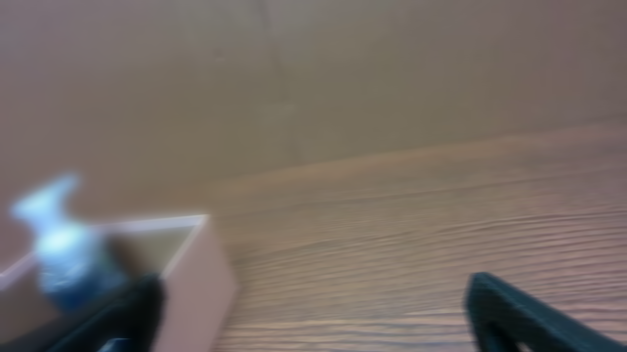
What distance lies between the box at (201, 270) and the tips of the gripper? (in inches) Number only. 9.1
